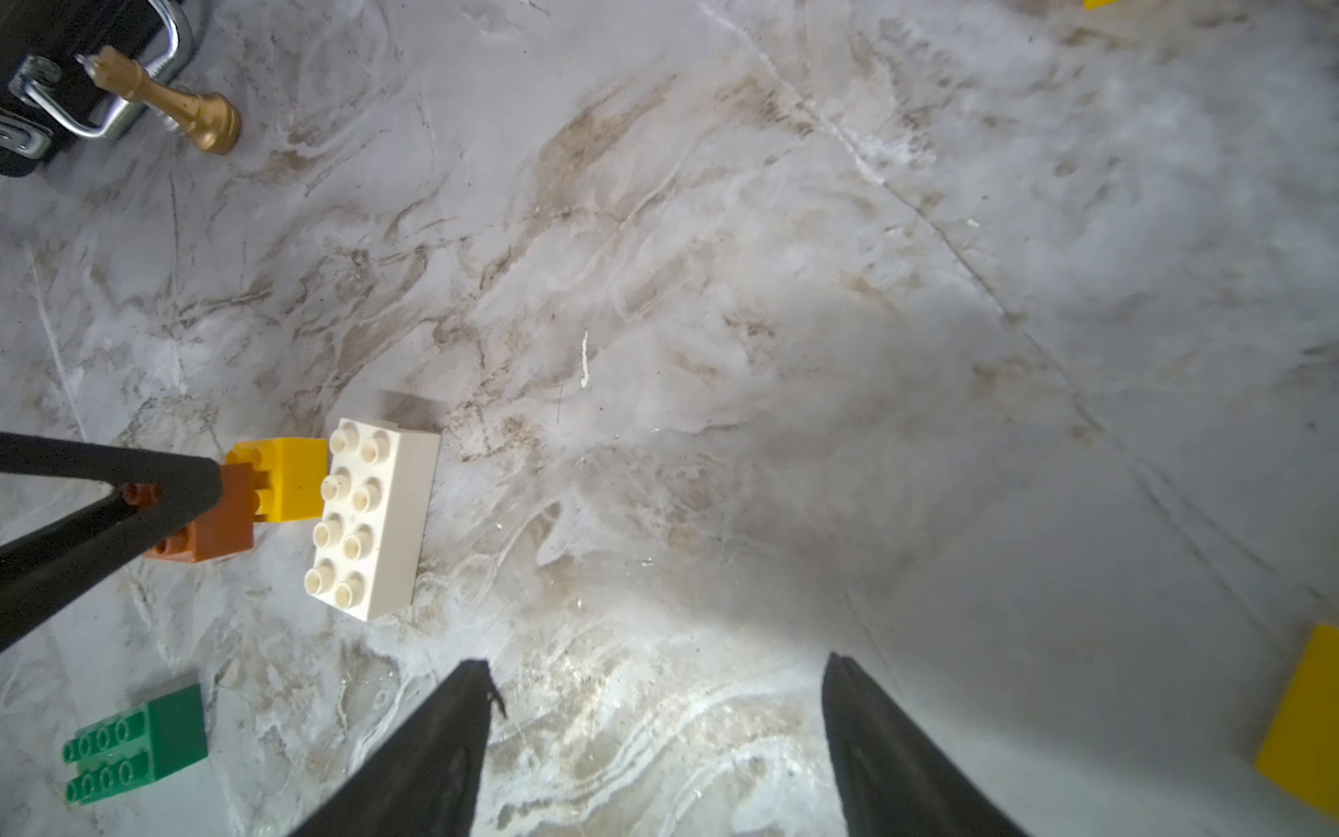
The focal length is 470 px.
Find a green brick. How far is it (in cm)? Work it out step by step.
Pixel: (146, 742)
Endpoints: (120, 713), (148, 783)
Size in pixels = √((148 − 120)² + (783 − 713)²) = 75 px
Real size ≈ 3.3 cm
Depth = focal length × real size ÷ size in pixels = 470 × 3.3 ÷ 75 = 20.7 cm
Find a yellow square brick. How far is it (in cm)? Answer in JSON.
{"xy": [290, 466], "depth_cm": 18.8}
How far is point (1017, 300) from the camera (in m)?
0.120
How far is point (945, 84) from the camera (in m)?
0.129
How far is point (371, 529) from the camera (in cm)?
16.8
